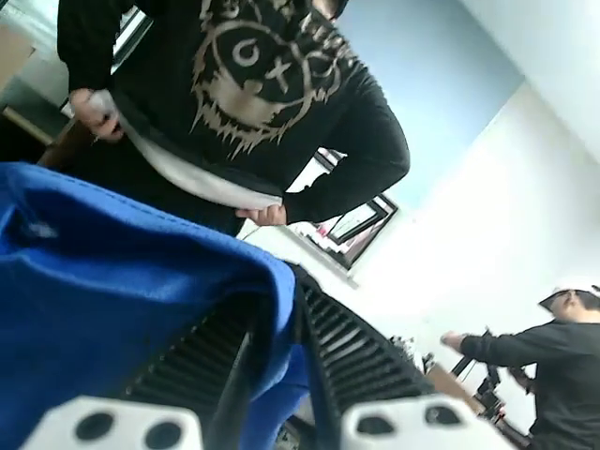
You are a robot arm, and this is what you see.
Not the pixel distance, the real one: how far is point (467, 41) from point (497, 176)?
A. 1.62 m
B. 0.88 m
B.

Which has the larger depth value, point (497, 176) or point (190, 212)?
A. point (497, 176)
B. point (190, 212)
A.

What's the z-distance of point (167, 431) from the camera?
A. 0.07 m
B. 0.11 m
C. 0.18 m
A.

